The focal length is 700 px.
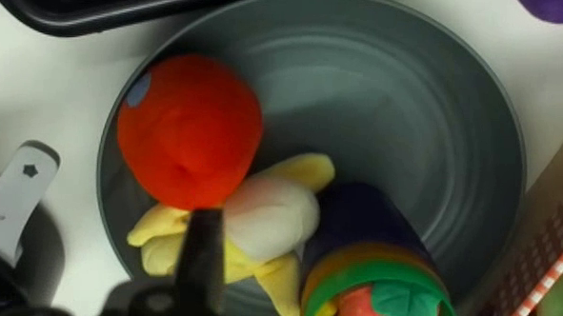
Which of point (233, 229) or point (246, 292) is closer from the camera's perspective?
point (233, 229)

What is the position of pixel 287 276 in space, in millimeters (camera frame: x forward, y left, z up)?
(409, -3, -69)

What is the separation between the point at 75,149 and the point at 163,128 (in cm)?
11.4

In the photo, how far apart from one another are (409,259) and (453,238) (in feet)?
0.37

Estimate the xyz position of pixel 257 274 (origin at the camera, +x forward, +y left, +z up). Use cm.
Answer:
(41.4, 1.4, -6.9)

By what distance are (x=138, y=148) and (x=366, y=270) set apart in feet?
0.43

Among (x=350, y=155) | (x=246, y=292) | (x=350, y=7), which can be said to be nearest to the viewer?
(x=350, y=7)

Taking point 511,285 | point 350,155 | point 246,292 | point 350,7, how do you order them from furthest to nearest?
1. point 246,292
2. point 350,155
3. point 511,285
4. point 350,7

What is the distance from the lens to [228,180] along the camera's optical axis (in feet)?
1.20

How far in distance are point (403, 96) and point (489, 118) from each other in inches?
2.00

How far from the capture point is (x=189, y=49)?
38.4cm

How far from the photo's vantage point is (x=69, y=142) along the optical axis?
0.44m

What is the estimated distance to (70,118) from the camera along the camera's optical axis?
1.404ft

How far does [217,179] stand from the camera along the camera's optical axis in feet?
1.18

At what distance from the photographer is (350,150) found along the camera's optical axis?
17.08 inches

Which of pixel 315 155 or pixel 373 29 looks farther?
pixel 315 155

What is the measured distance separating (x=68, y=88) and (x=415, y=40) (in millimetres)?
207

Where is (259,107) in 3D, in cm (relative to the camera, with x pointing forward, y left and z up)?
(38.8, 1.2, 2.9)

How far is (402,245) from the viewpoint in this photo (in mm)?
365

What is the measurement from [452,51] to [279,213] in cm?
13.0

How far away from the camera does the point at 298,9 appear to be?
14.92 inches

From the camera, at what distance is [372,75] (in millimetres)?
411

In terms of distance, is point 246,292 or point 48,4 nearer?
point 48,4
